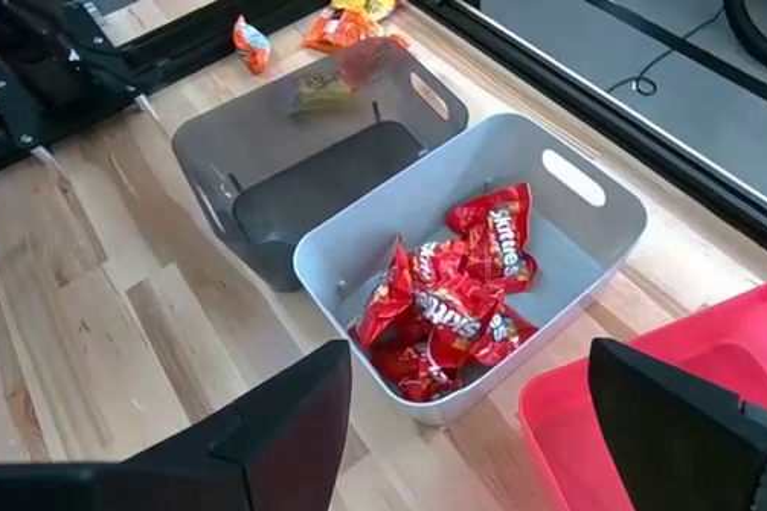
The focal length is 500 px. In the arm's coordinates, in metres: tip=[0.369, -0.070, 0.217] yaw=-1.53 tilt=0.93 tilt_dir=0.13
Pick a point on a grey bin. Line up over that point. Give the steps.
Grey bin: pixel (467, 260)
Going straight down, the gripper lands at: (489, 507)
Gap right in the picture ≈ -0.006 m
Gap up in the picture ≈ 0.165 m
Picture right, in the arm's axes = (cos(yaw), sin(yaw)) = (cos(-1.53), sin(-1.53)) = (0.041, -0.999)
Picture up, in the arm's axes = (-sin(yaw), cos(yaw)) = (0.999, 0.041)
Move = gap right × picture right + gap up × picture up = -0.006 × (0.041, -0.999) + 0.165 × (0.999, 0.041) = (0.165, 0.013) m
Goal = tip + move = (0.369, -0.070) + (0.165, 0.013) = (0.534, -0.057) m
Distance to move = √(0.165² + 0.013²) = 0.166 m
Lined up already (within 0.02 m)? 0.166 ≥ 0.02, so no
